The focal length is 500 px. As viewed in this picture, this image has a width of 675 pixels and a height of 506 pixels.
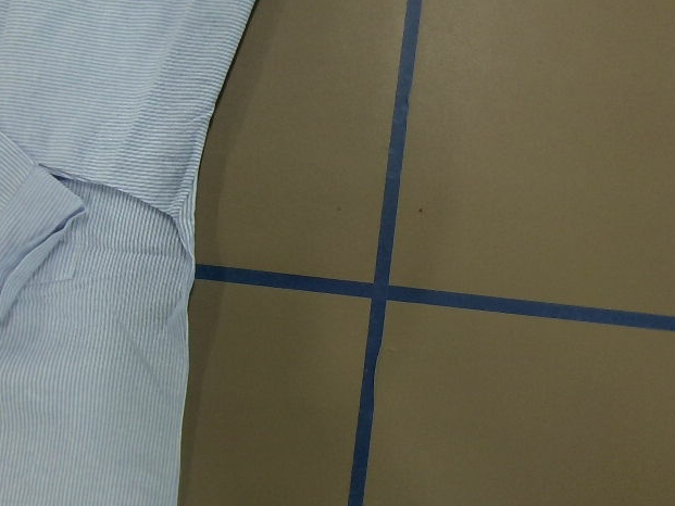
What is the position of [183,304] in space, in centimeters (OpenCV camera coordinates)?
(-10.0, 3.3, 32.6)

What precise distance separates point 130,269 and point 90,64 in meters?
0.14

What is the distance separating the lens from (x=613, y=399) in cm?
32.8

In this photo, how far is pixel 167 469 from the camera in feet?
1.07

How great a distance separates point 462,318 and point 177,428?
19.9 cm

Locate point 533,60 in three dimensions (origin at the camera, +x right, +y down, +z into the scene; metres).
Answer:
(0.133, -0.131, 0.339)

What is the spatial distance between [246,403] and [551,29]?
32.4cm

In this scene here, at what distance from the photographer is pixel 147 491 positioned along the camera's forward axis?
1.062 feet

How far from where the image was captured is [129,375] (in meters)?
0.33

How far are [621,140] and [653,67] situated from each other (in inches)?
2.21

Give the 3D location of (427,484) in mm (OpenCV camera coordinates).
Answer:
(59, 151, 326)

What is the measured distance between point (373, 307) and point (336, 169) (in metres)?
0.10

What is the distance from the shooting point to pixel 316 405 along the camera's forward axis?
0.33 metres

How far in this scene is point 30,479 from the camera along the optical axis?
32.1 cm

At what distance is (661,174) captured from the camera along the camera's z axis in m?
0.34

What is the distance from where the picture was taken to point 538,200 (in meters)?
0.33

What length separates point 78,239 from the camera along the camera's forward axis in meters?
0.33

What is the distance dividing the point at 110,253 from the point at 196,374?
97 mm
